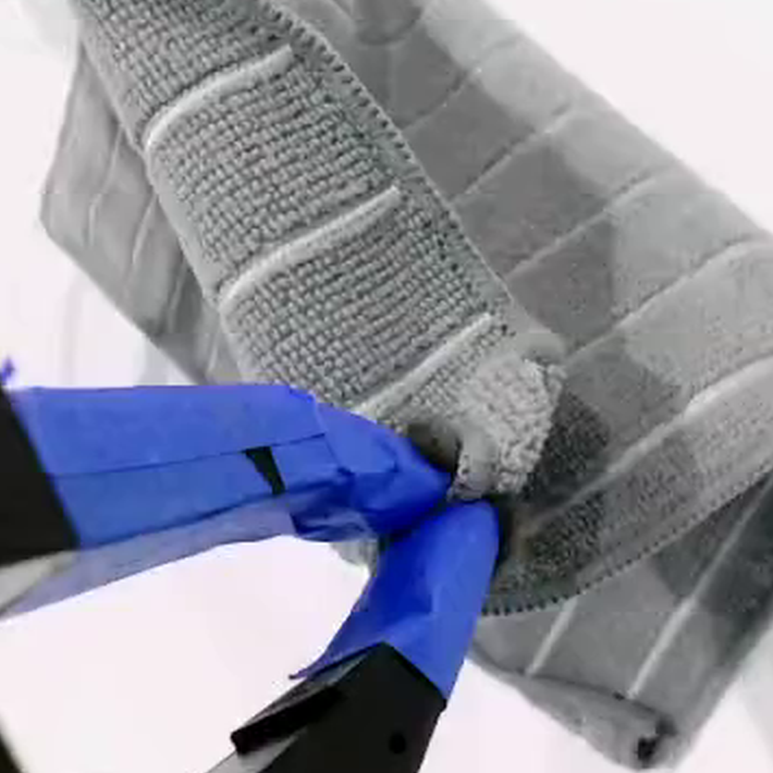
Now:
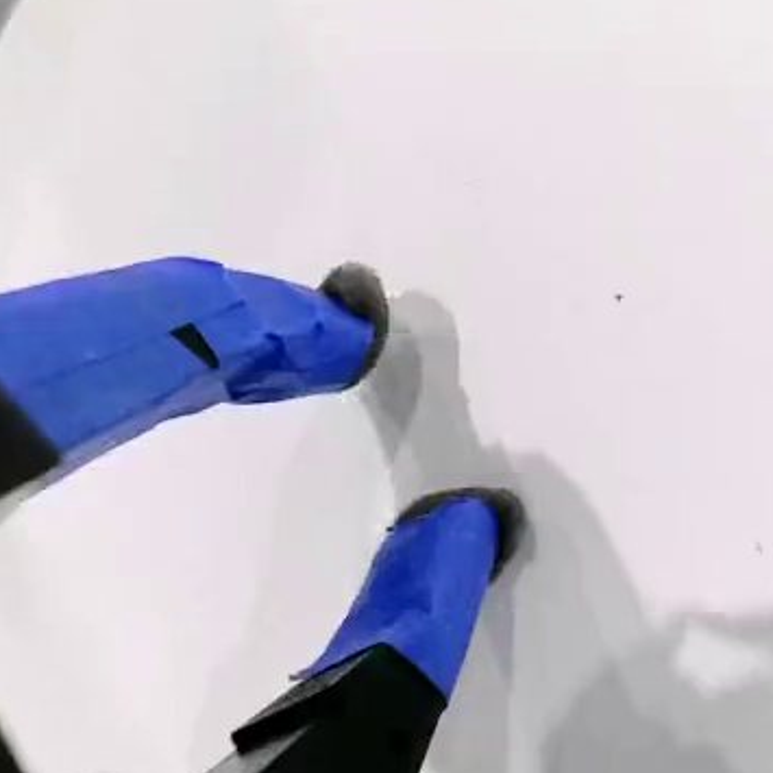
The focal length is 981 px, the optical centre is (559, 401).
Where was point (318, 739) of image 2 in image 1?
on the gripper
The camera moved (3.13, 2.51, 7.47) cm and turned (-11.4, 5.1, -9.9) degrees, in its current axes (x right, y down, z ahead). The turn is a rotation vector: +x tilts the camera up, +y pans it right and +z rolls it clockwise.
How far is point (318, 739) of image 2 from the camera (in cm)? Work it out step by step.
In image 1: it moves with the camera, so can't triangulate
Depth ≈ 8.6 cm
